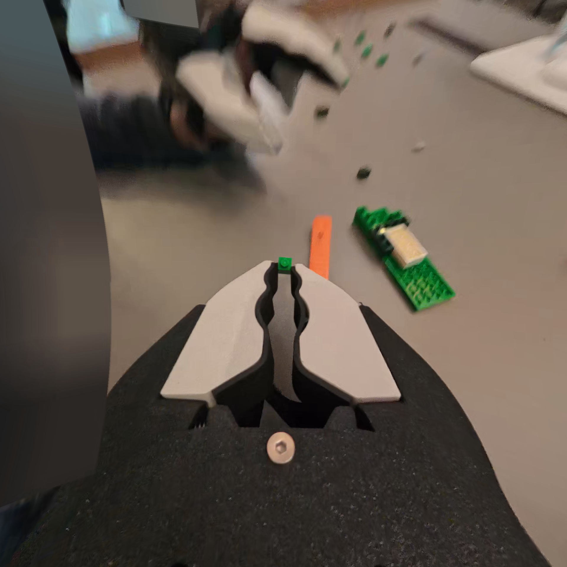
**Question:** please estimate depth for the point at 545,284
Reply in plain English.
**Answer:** The point at 545,284 appears at a camera distance of 0.18 m.

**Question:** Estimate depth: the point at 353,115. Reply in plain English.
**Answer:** The depth of the point at 353,115 is 0.30 m.

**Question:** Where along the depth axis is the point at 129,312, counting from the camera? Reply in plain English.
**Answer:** The camera's distance to the point at 129,312 comes out to 0.19 m.

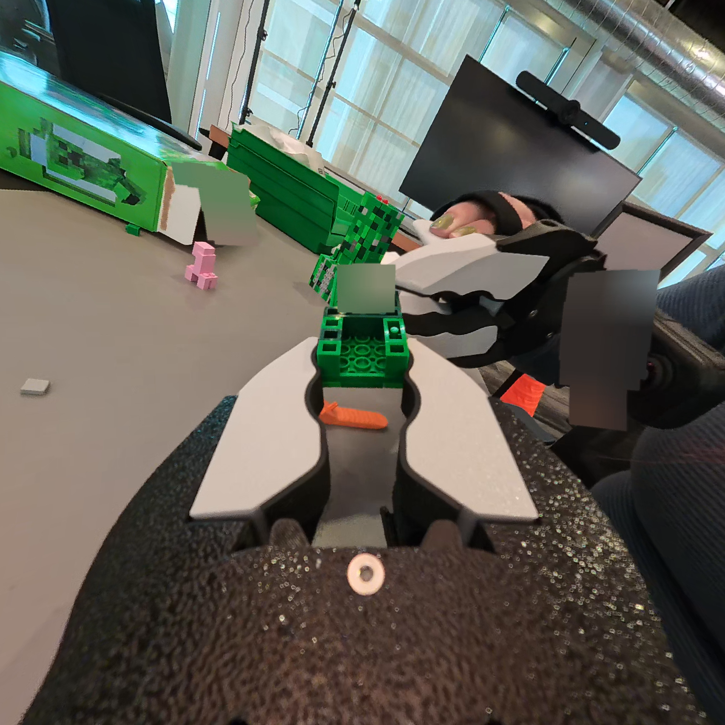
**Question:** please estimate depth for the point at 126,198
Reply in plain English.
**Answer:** The point at 126,198 appears at a camera distance of 0.32 m.

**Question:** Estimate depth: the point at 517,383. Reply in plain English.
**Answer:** The depth of the point at 517,383 is 1.75 m.

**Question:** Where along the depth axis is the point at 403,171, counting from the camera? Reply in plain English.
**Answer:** The camera's distance to the point at 403,171 comes out to 3.72 m.

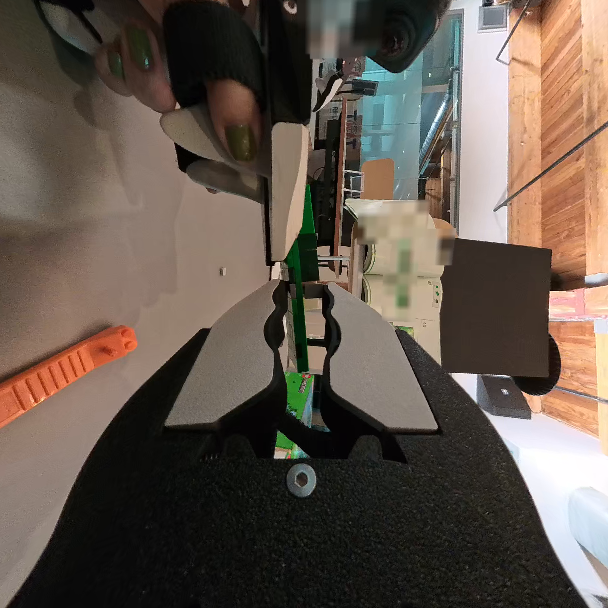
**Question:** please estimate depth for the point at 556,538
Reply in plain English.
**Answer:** The point at 556,538 appears at a camera distance of 2.19 m.

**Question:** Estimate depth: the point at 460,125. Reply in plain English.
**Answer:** The depth of the point at 460,125 is 3.88 m.

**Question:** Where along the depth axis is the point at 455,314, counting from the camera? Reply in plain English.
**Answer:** The camera's distance to the point at 455,314 comes out to 0.54 m.

